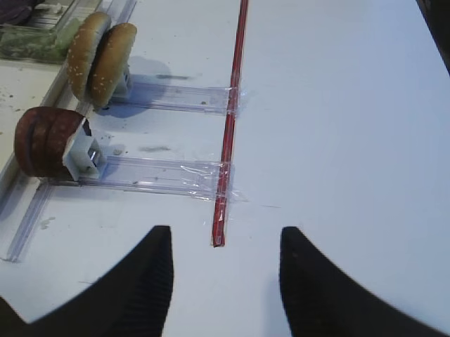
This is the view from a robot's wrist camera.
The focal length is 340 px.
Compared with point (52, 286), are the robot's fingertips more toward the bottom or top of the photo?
The robot's fingertips are nearer the top of the photo than point (52, 286).
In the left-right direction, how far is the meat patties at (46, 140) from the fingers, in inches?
My estimate is 5.3 in left.
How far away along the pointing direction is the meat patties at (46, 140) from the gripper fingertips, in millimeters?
About 144 mm along the axis.
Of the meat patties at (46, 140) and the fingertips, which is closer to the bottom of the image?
The fingertips are nearer the bottom of the image than the meat patties at (46, 140).
